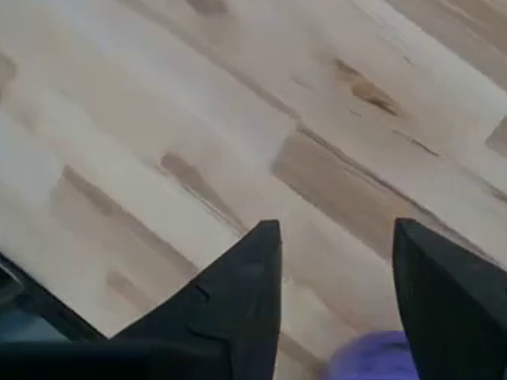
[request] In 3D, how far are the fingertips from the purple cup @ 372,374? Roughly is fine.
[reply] about 7 inches
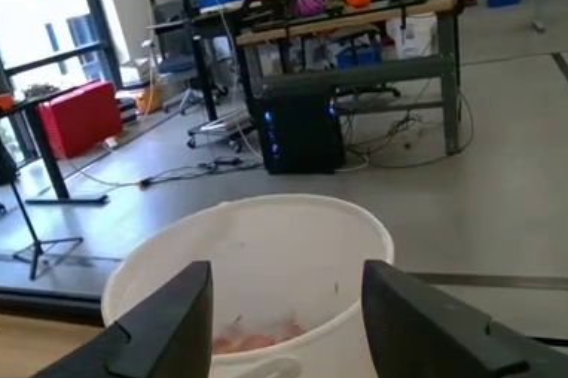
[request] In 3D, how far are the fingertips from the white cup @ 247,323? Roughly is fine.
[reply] about 8 inches
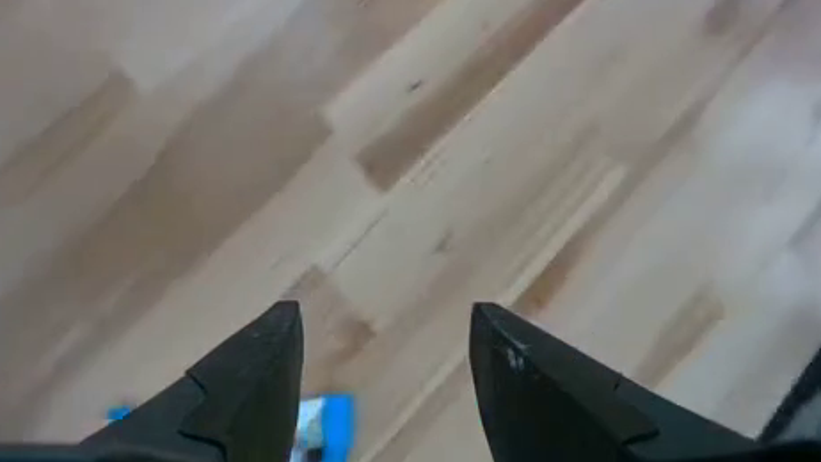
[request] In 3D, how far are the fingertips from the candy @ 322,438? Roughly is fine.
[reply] about 6 inches
